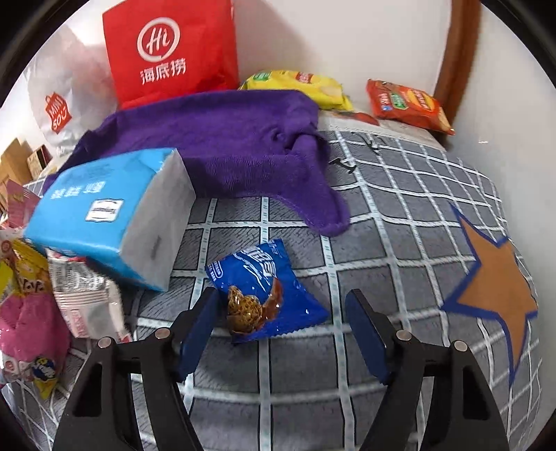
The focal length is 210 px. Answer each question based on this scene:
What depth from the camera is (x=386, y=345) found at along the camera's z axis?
0.064 m

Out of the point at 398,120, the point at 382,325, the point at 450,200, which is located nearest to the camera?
the point at 382,325

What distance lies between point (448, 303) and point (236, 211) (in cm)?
17.5

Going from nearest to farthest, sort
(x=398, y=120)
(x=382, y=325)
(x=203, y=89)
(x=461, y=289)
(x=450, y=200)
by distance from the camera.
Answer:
(x=382, y=325), (x=461, y=289), (x=450, y=200), (x=203, y=89), (x=398, y=120)

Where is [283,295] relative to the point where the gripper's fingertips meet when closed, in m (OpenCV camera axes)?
(-0.001, -0.005, -0.019)

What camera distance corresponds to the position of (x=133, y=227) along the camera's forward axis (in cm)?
8.7

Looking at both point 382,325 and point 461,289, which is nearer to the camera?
point 382,325

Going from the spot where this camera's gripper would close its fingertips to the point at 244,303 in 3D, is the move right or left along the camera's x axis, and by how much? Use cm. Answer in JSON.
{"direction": "left", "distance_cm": 2.1}

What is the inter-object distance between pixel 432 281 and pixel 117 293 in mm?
207

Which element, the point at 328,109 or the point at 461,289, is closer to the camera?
the point at 461,289

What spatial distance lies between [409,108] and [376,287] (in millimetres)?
367

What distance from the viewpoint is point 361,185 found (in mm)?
175

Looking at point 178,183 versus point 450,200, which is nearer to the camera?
point 178,183

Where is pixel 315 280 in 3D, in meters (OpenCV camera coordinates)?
(0.020, 0.027, 0.128)

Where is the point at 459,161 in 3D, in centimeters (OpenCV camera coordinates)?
(28.3, -11.9, 23.8)

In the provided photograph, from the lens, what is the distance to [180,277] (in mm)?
128

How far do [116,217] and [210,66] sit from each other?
11.75 inches

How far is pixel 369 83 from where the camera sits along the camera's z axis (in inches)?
13.22

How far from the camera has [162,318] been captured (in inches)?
4.28

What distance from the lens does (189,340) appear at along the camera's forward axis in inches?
2.66

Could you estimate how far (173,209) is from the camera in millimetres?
129

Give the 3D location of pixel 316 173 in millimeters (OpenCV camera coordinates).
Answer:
(23, -43, 142)

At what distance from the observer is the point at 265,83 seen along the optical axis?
279 millimetres

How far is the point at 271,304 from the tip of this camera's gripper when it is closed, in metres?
0.023

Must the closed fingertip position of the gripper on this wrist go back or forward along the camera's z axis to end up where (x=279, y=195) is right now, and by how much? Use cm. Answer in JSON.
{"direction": "forward", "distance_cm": 3.3}

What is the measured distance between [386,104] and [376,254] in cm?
32.1
